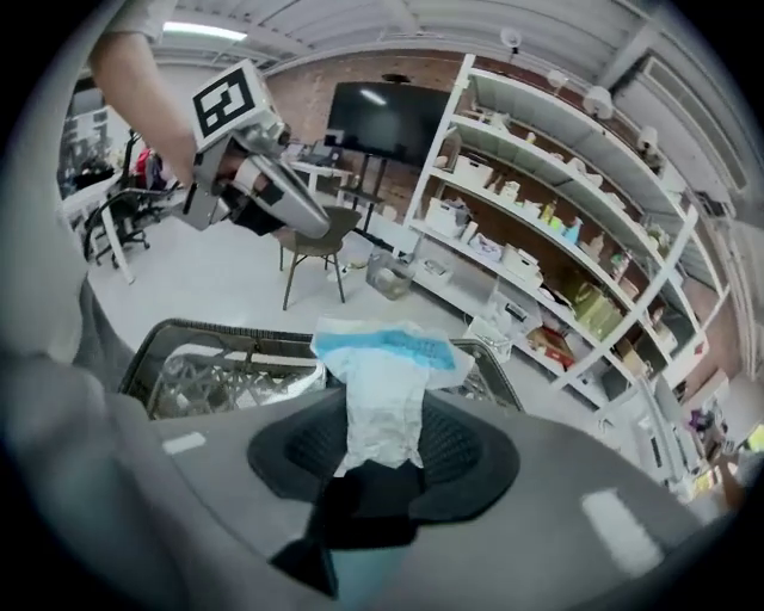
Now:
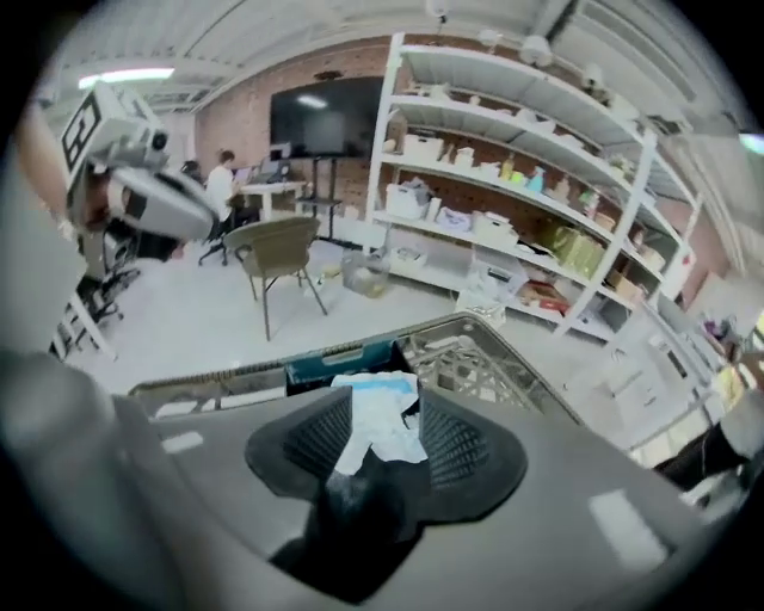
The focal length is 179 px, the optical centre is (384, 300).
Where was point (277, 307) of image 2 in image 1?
[300, 282]
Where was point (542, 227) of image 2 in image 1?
[568, 277]
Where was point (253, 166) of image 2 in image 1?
[306, 145]
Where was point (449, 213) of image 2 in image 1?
[483, 240]
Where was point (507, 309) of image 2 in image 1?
[514, 348]
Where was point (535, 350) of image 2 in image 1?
[529, 393]
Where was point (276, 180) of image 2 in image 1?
[325, 164]
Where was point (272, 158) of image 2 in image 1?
[326, 142]
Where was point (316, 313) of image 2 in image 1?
[335, 298]
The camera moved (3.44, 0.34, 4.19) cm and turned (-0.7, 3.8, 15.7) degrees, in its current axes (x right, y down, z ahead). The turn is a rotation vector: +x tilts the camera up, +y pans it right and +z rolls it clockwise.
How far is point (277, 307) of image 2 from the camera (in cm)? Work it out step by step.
Match in image 1: (300, 282)
Lens distortion: too large to triangulate
Depth by eye ≈ 123.6 cm
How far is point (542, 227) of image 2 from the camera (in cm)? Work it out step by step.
Match in image 1: (568, 277)
Lens distortion: too large to triangulate
Depth by eye ≈ 138.5 cm
